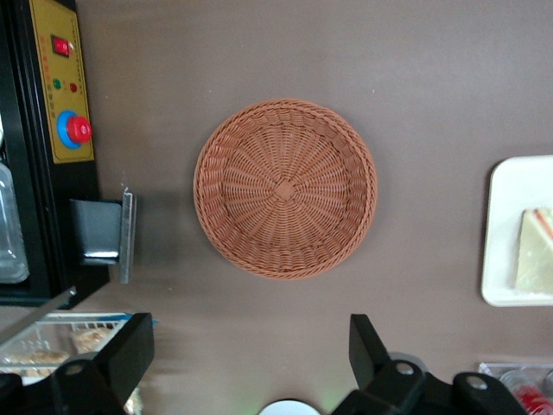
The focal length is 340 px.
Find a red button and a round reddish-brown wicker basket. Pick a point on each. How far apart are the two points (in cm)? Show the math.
Red button: pixel (79, 130), depth ≈ 51.7 cm
Round reddish-brown wicker basket: pixel (285, 177), depth ≈ 56.9 cm
Offset in the image plane ≈ 32.8 cm
Depth offset = 56.9 - 51.7 = 5.2 cm
Straight-line distance = √(offset in the image plane² + depth offset²) = √(32.8² + 5.2²) = 33.2 cm
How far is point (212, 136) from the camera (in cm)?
52.4
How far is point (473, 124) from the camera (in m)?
0.538
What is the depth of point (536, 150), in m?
0.539
